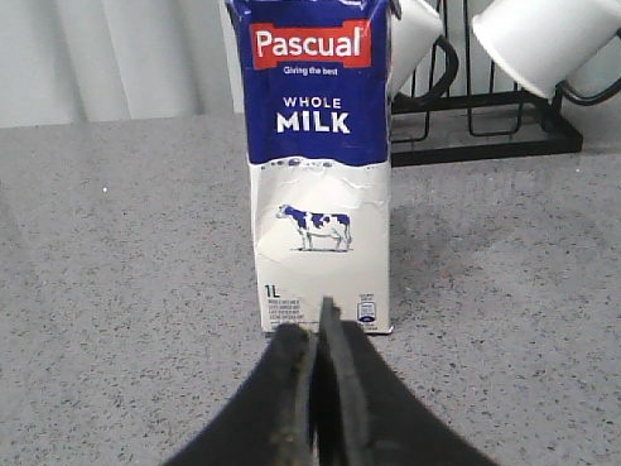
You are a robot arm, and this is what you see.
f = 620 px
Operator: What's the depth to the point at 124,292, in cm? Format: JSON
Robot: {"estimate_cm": 42.3}
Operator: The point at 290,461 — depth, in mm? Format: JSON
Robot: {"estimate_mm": 67}
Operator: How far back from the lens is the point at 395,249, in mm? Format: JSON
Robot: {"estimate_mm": 443}
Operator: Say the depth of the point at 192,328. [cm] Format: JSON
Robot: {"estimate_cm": 38.5}
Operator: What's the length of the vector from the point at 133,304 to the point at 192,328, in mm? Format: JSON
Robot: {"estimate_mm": 51}
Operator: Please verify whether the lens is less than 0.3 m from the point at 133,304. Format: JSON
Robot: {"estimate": false}
